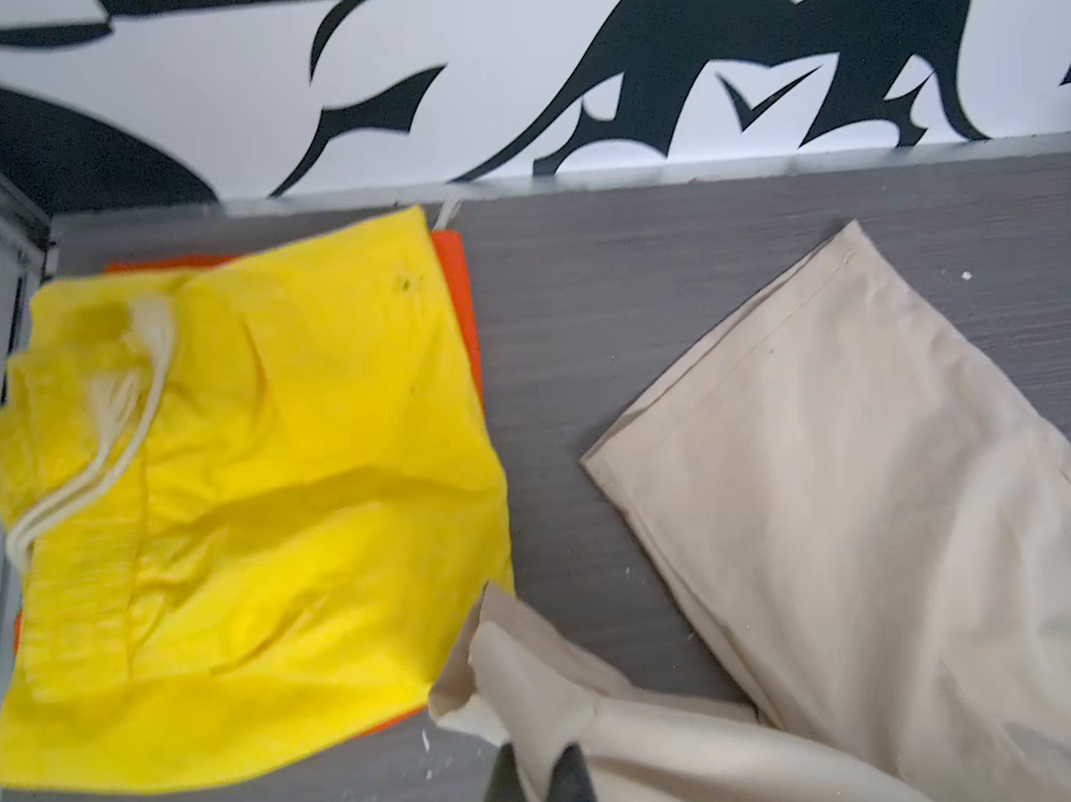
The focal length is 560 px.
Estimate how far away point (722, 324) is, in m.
0.438
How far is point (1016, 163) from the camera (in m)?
0.498
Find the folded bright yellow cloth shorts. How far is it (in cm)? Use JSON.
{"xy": [246, 499], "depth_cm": 34.5}
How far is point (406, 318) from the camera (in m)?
0.372
